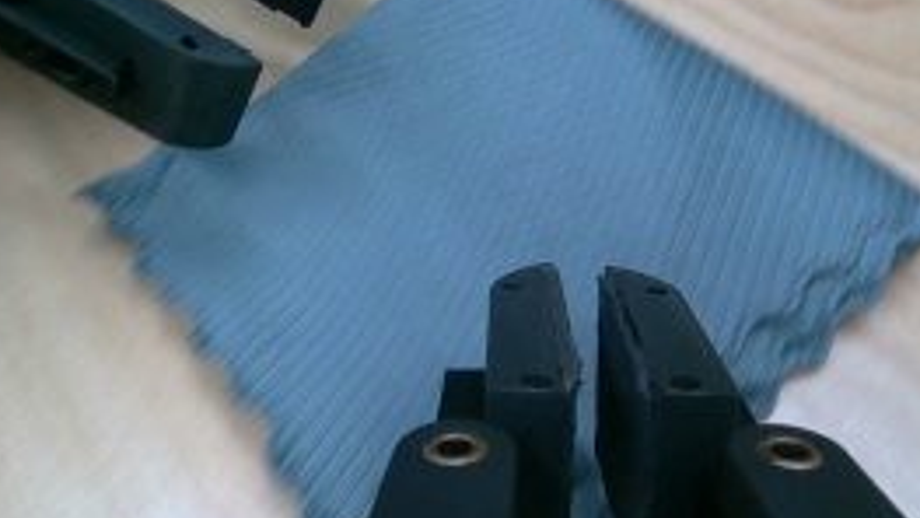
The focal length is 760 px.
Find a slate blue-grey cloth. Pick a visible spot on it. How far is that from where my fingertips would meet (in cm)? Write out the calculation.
Where the fingertips would meet: pixel (576, 366), depth ≈ 11.2 cm
Slate blue-grey cloth: pixel (505, 131), depth ≈ 16.2 cm
Forward = object depth − fingertip depth = 16.2 − 11.2 = 5.0 cm
Right of the fingertips ≈ -1.1 cm
Down from the fingertips ≈ -4.6 cm
Straight-line distance = √(forward² + right² + down²) = √(5.0² + (-1.1)² + (-4.6)²) = 6.9 cm
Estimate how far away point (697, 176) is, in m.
0.149
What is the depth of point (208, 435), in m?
0.136
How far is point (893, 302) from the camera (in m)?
0.135
